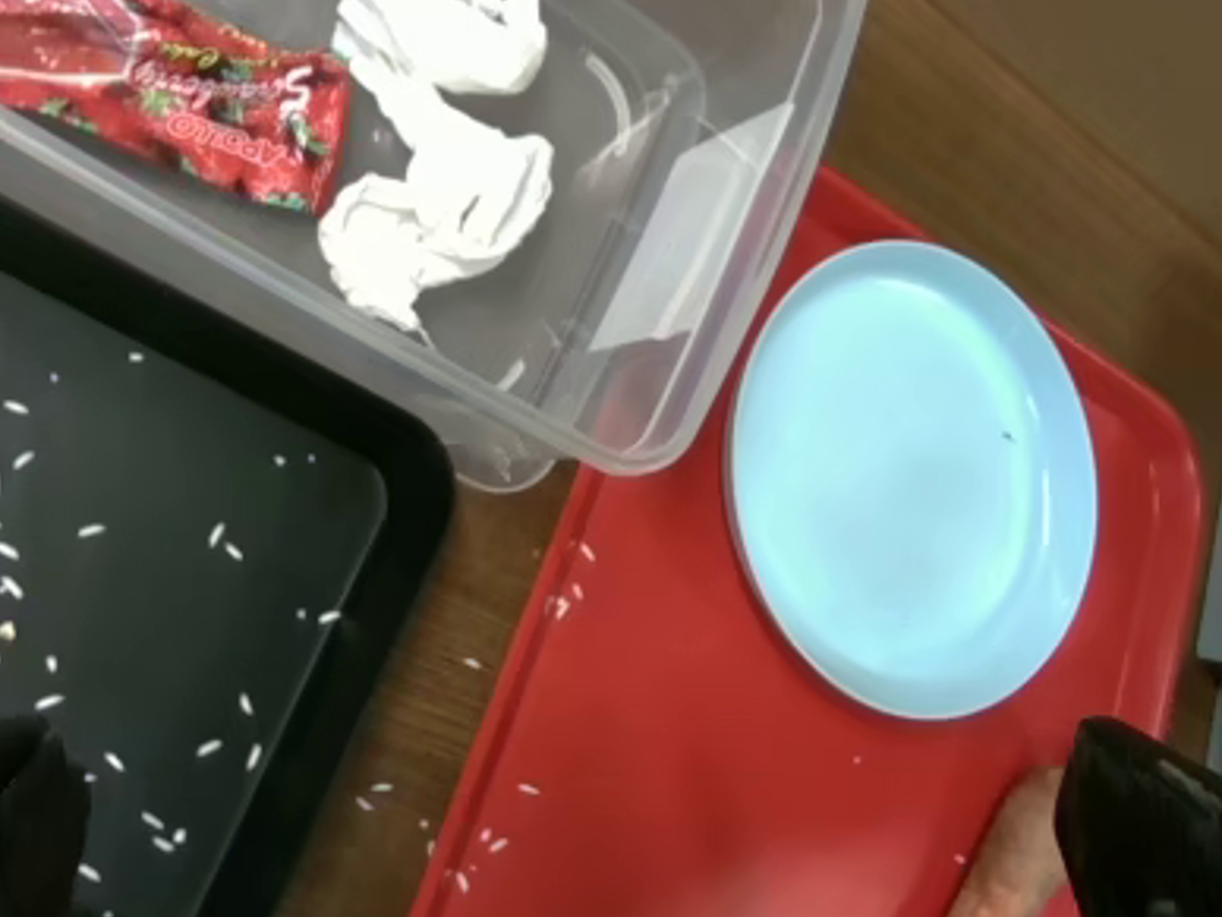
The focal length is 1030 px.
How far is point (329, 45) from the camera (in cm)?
33.7
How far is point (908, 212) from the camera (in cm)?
43.9
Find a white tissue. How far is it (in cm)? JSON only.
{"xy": [439, 11], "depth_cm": 31.9}
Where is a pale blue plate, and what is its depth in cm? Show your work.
Location: (908, 426)
Endpoints: (911, 244), (911, 716)
Span in the image = 716 - 244 = 472 px
Physical span ~ 18.7 cm
Distance from the camera = focal length * physical span / span in the image = 1030 * 18.7 / 472 = 40.8 cm
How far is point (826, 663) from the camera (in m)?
0.378
